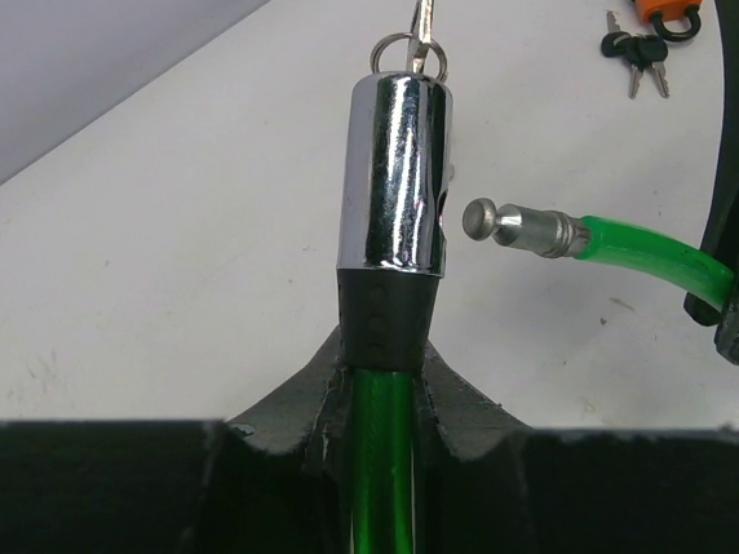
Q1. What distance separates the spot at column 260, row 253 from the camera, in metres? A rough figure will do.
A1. approx. 0.39 metres

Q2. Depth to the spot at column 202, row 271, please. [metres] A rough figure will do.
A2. approx. 0.39 metres

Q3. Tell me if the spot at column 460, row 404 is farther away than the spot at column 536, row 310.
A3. no

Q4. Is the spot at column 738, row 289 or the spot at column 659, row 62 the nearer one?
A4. the spot at column 738, row 289

